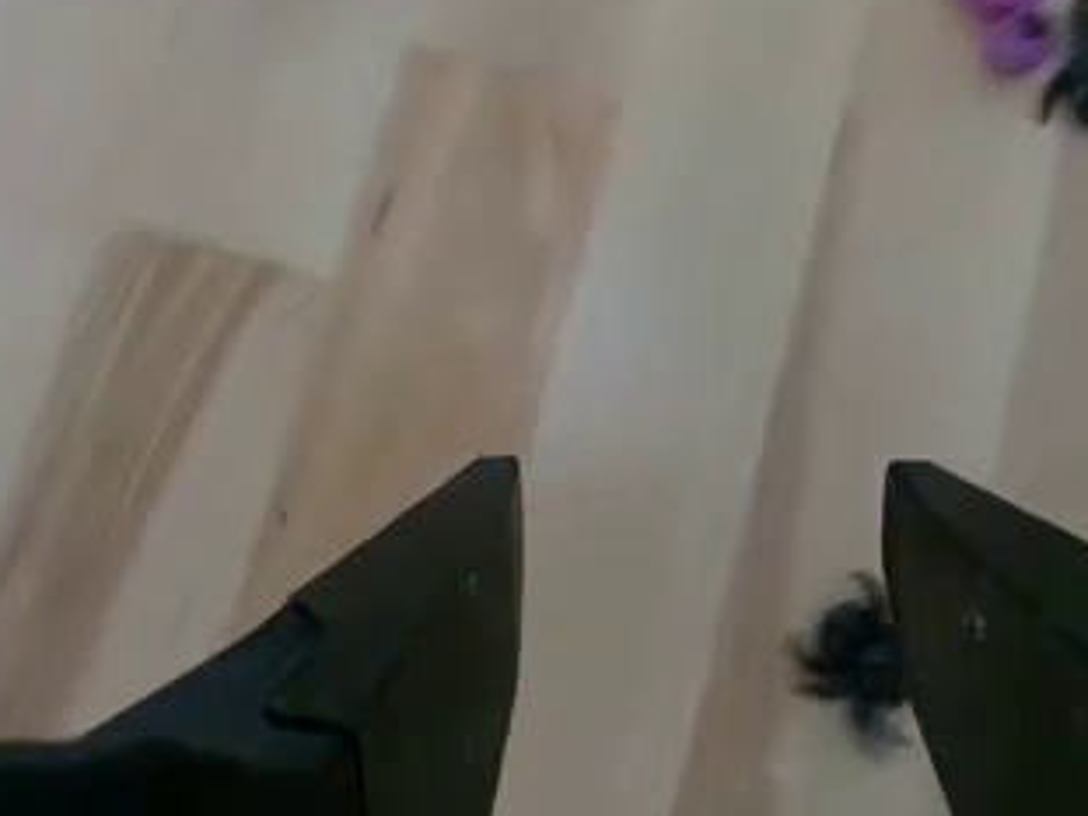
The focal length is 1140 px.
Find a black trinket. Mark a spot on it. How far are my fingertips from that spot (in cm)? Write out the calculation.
Where the fingertips would meet: pixel (709, 509), depth ≈ 11.0 cm
Black trinket: pixel (851, 660), depth ≈ 21.5 cm
Ahead = object depth - fingertip depth = 21.5 - 11.0 = 10.5 cm
Right of the fingertips ≈ 3.7 cm
Down from the fingertips ≈ 4.7 cm
Distance = √(ahead² + right² + down²) = √(10.5² + 3.7² + 4.7²) = 12.1 cm
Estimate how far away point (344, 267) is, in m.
0.213
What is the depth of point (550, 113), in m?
0.221
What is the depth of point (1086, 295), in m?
0.231
